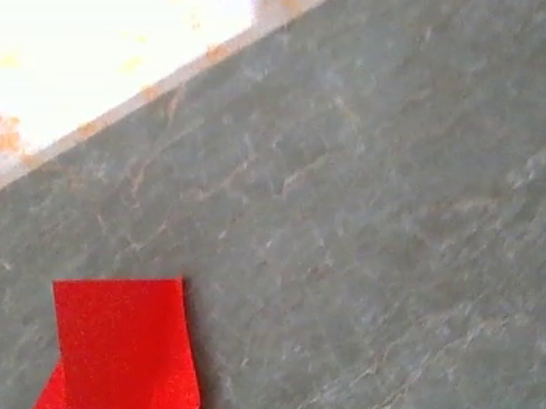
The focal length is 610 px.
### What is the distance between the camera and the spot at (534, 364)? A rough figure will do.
around 10 in

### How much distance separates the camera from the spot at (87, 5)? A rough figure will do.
around 18 in

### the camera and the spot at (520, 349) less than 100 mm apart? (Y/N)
N

